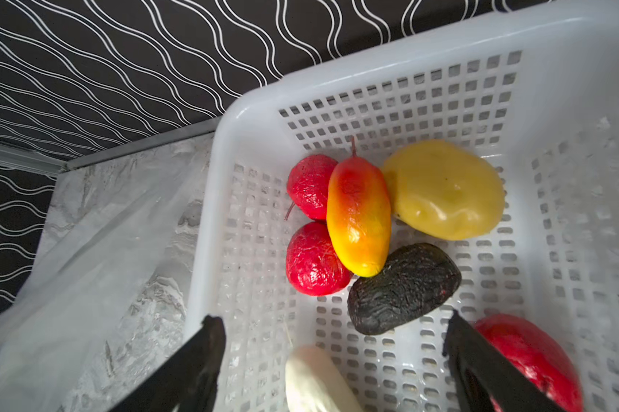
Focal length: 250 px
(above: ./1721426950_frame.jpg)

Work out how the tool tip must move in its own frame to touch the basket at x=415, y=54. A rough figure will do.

Right by 5 centimetres, up by 9 centimetres, forward by 11 centimetres.

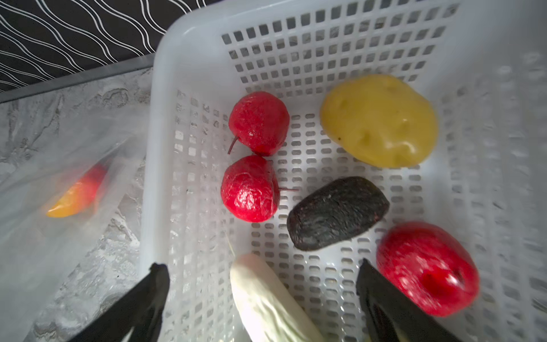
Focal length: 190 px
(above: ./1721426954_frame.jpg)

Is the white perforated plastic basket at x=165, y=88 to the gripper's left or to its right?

Left.

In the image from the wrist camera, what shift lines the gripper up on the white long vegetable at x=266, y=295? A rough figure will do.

Right by 0 centimetres, down by 8 centimetres.

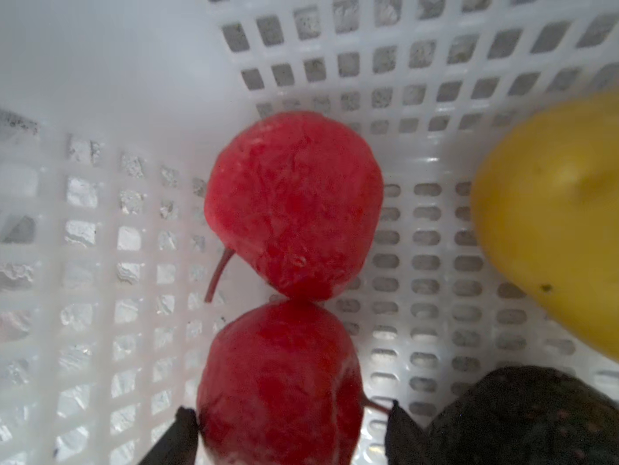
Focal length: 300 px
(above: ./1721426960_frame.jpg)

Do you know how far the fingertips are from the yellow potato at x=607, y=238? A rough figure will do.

10 centimetres.

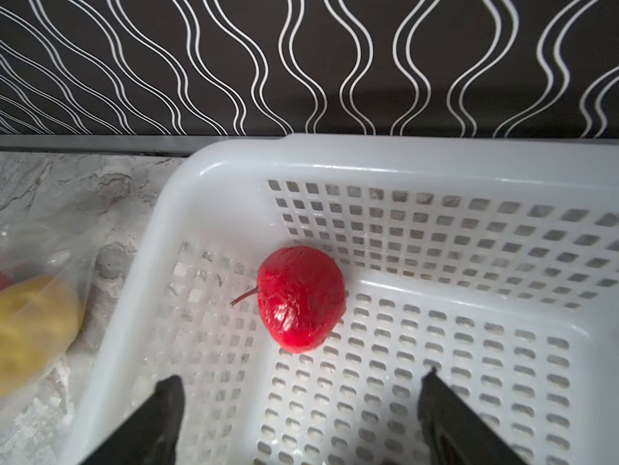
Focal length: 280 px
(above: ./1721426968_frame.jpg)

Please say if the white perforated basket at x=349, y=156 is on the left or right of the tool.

Right.

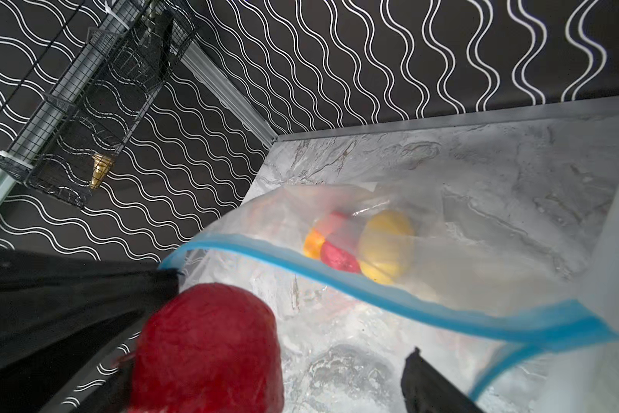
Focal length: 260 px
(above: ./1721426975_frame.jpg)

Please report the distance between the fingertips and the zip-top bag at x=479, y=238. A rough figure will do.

29 centimetres.

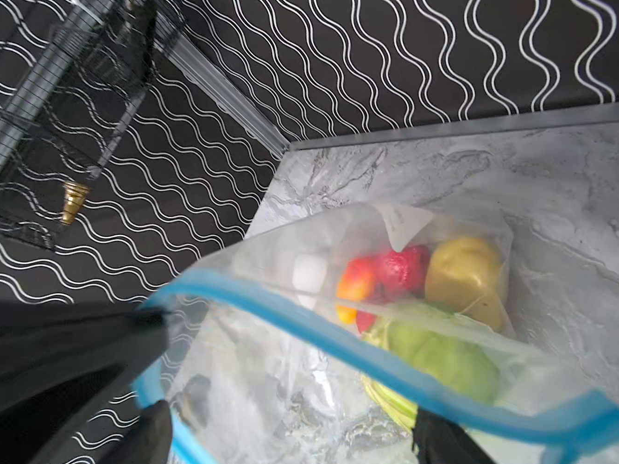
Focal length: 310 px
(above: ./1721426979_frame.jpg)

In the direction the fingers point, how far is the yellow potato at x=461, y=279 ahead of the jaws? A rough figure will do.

17 centimetres.

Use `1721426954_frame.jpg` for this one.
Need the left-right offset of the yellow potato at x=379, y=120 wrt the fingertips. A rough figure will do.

Right by 9 centimetres.

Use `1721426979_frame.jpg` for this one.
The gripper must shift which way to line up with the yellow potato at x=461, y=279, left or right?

Right.

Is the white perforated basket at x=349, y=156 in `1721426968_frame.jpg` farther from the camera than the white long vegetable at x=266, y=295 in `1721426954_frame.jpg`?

No.

